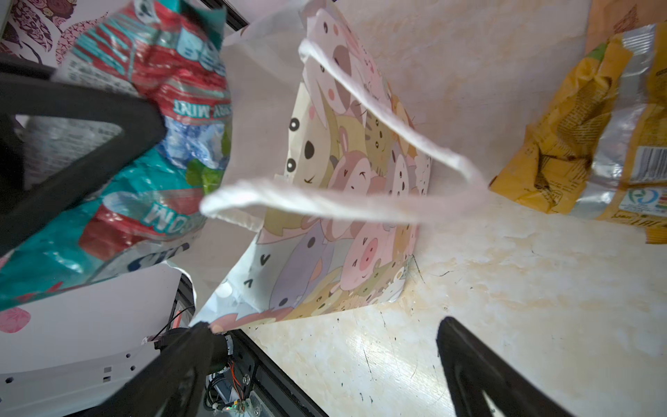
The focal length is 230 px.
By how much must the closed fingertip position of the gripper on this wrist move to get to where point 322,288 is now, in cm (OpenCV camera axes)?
(0.0, 0.7, 6.3)

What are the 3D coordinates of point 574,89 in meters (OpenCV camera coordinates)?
(0.201, -0.081, 0.186)

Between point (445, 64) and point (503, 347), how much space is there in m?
0.335

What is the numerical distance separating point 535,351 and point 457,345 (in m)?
0.223

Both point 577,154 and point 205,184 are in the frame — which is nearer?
point 205,184

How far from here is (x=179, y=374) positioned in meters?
0.074

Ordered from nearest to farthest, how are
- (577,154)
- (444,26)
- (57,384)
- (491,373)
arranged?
(491,373) < (577,154) < (57,384) < (444,26)

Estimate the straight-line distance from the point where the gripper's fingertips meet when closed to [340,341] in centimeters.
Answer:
29.0

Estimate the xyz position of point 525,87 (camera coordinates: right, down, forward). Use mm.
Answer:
(235, -120, 271)

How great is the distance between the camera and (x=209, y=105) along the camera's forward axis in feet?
0.344

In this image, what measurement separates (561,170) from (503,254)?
0.093 meters

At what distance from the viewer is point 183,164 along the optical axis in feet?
0.365

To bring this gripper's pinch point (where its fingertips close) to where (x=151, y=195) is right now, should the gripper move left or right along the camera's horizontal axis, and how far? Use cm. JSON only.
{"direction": "left", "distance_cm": 7.6}

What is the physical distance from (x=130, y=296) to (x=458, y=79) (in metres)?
0.854

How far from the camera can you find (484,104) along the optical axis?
0.960 ft

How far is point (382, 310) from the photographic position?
0.316 meters

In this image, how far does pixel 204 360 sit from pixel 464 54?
41.4cm

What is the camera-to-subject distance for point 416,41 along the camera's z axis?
0.374 metres

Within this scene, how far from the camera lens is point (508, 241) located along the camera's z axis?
25.0 cm

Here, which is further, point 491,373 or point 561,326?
point 561,326

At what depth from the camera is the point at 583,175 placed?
0.648ft

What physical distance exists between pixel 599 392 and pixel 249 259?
302 millimetres

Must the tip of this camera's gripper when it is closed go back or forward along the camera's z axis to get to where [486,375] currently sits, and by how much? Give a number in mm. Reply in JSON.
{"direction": "back", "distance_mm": 26}

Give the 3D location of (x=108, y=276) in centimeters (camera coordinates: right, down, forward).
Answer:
(-9.6, 3.3, 10.4)

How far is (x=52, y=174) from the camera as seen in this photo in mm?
89

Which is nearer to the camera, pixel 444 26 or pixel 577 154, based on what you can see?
pixel 577 154

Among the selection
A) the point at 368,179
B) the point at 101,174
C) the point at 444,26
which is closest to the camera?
the point at 101,174
